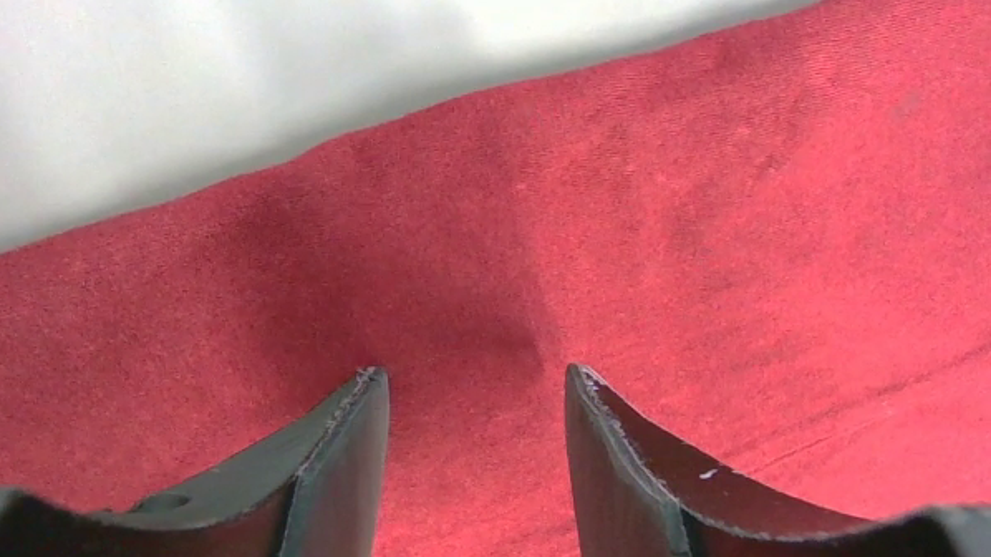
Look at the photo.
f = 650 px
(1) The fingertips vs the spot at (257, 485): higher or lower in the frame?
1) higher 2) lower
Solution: 1
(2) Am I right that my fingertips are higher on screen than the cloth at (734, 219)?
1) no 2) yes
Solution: 1
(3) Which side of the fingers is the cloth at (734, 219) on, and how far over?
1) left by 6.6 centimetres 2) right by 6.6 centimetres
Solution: 2
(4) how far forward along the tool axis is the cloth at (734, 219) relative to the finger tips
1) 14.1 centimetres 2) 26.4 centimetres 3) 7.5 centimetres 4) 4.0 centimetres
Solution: 4
